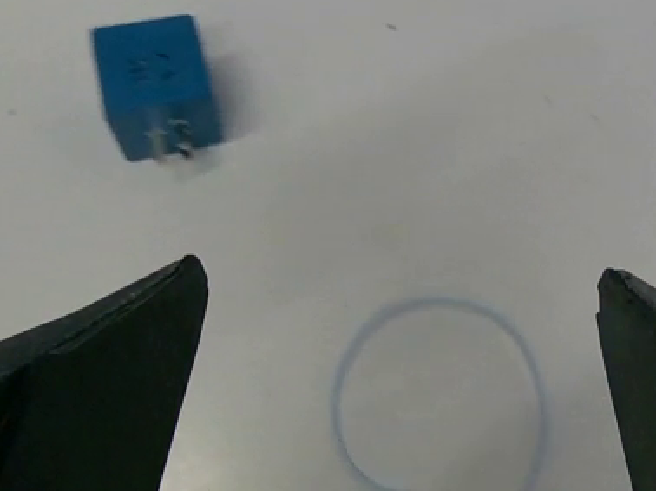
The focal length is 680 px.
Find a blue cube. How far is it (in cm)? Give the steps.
Position in the image: (155, 78)
Opposite edges: (146, 22), (168, 153)
Size in pixels = √((168 − 146)² + (153 − 22)²) = 133 px
Physical size ≈ 7.8 cm
Depth = focal length × physical size / size in pixels = 680 × 7.8 / 133 = 39.9 cm
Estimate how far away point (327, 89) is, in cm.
46.1
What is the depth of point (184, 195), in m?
0.414
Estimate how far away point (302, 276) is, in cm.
40.7
